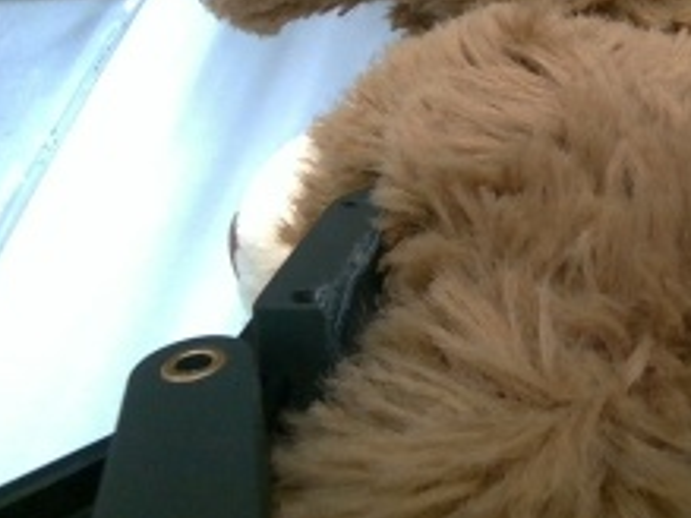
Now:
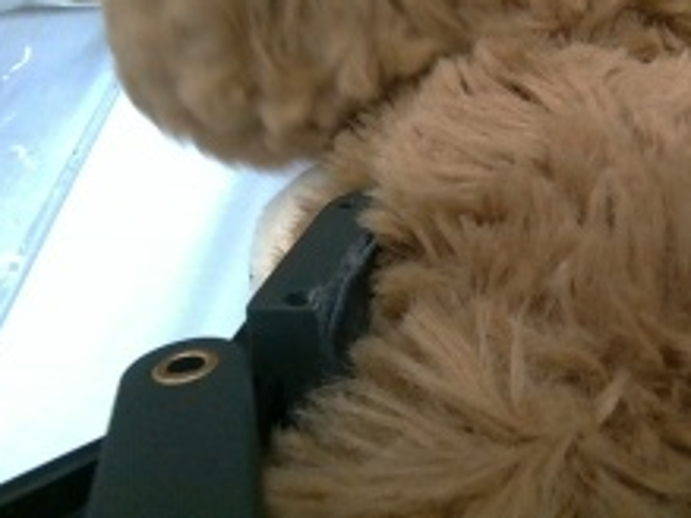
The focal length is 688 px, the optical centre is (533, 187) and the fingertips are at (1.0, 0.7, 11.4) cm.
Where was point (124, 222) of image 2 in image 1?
[100, 203]
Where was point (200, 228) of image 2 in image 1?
[178, 208]
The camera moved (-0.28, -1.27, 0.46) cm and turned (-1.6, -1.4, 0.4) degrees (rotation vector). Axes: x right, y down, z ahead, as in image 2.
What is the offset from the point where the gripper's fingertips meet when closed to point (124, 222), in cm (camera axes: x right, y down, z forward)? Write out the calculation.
Match in image 1: (100, 203)
Lens distortion: small
Without the rotation = (100, 203) rotated by (1.6, 1.4, -0.4) degrees = (123, 187)
Shift in y = 187 − 222 = -35 px
Pixels from centre = 187 − 187 = 0 px
Depth = (focal length × move down − pixels from centre × move ahead) / shift = (688 × (-1.27) − 0 × 0.46) / (-35) = (-873.76 − 0) / (-35) = -873.76 / (-35) = 25.0 cm
Right of the camera = (x − centre x) × depth / focal length = (124 − 533) × 25.0 / 688 = -14.9 cm
Down from the camera = (y − centre y) × depth / focal length = (222 − 187) × 25.0 / 688 = 1.3 cm
Offset = (right, down, depth) − fingertips = (-14.9, 1.3, 25.0) − (1.0, 0.7, 11.4) = (-15.9, 0.6, 13.6) cm
Would the fingertips close on that exact spot? no
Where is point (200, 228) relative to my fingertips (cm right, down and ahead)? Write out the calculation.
Match in image 1: (178, 208)
Lens distortion: small
Without the rotation = (178, 208) rotated by (1.6, 1.4, -0.4) degrees = (199, 191)
Shift in y = 191 − 228 = -37 px
Pixels from centre = 191 − 187 = 4 px
Depth = (focal length × move down − pixels from centre × move ahead) / shift = (688 × (-1.27) − 4 × 0.46) / (-37) = (-873.76 − 1.84) / (-37) = -875.6 / (-37) = 23.7 cm
Right of the camera ≈ -11.6 cm
Down from the camera ≈ 1.5 cm
Offset = (right, down, depth) − fingertips = (-11.6, 1.5, 23.7) − (1.0, 0.7, 11.4) = (-12.6, 0.8, 12.3) cm
Would the fingertips close on that exact spot? no
